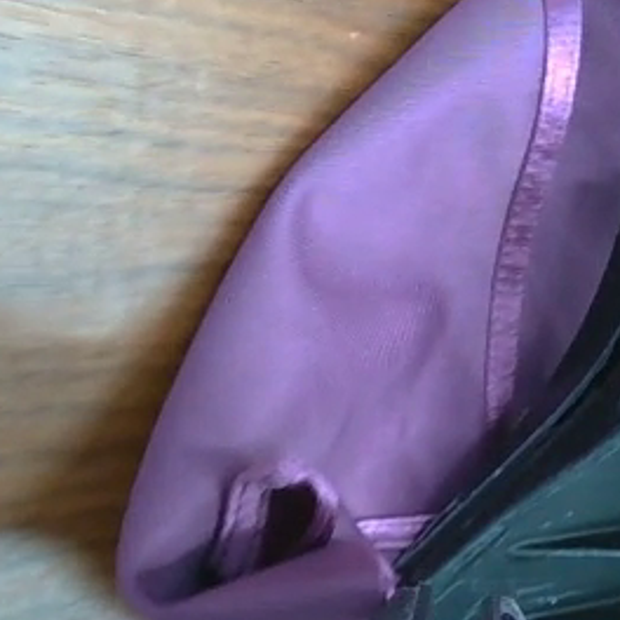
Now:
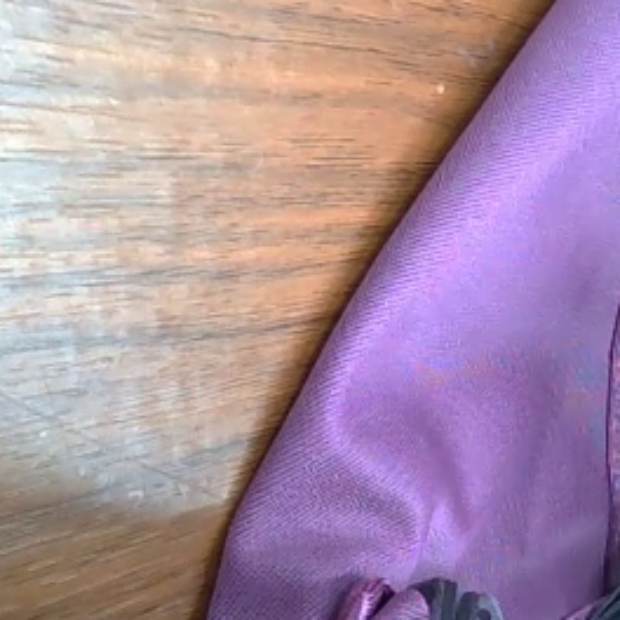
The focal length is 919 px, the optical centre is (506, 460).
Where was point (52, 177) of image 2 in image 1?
[51, 54]
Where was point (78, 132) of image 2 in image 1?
[72, 28]
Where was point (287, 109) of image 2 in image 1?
[226, 33]
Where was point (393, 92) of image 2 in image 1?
[312, 32]
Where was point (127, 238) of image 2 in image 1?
[101, 104]
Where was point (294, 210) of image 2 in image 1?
[228, 106]
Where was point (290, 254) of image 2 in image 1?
[222, 138]
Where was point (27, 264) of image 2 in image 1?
[31, 111]
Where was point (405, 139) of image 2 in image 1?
[323, 68]
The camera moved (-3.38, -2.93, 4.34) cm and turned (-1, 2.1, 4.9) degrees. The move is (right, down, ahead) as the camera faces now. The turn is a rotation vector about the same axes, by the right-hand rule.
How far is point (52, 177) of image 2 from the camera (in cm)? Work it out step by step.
In image 1: (51, 54)
Lens distortion: too large to triangulate
Estimated depth ≈ 9.1 cm
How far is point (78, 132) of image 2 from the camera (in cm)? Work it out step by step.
In image 1: (72, 28)
Lens distortion: too large to triangulate
Estimated depth ≈ 9.2 cm
